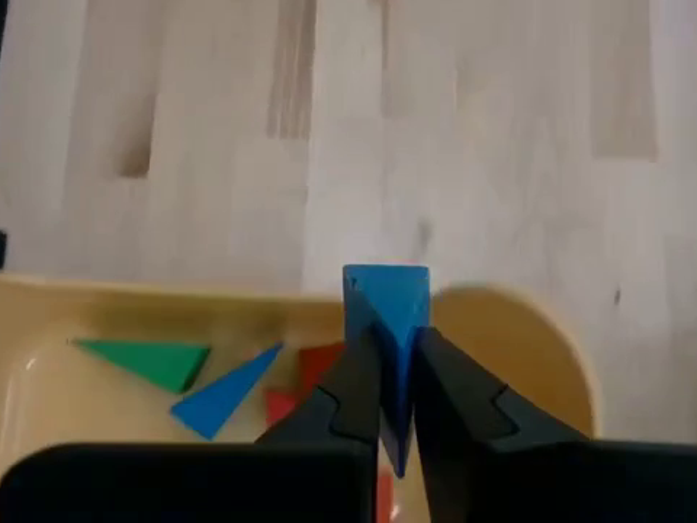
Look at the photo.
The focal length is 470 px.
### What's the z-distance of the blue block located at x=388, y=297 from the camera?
In camera coordinates, the blue block located at x=388, y=297 has a depth of 3.9 in.

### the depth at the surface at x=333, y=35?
The camera's distance to the surface at x=333, y=35 comes out to 12.0 in.

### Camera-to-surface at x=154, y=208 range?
The surface at x=154, y=208 sits 10.9 in from the camera.

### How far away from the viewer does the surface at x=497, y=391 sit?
The z-distance from the camera to the surface at x=497, y=391 is 2.8 in.

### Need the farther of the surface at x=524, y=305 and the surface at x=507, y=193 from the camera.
When the surface at x=524, y=305 and the surface at x=507, y=193 are compared by camera distance, the farther is the surface at x=507, y=193.

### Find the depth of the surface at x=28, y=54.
The distance from the camera to the surface at x=28, y=54 is 11.2 in.

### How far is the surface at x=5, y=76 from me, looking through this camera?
The surface at x=5, y=76 sits 11.1 in from the camera.

